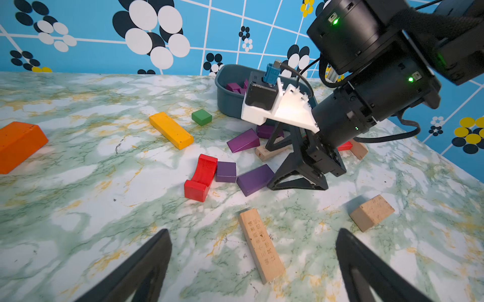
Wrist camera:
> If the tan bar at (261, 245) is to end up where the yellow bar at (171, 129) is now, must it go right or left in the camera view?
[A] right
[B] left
B
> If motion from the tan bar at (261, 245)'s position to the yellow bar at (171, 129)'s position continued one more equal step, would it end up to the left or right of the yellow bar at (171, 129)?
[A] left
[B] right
A
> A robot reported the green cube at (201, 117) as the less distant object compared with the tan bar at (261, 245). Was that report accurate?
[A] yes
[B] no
B
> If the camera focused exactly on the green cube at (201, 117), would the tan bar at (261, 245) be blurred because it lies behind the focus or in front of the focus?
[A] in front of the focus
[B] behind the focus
A
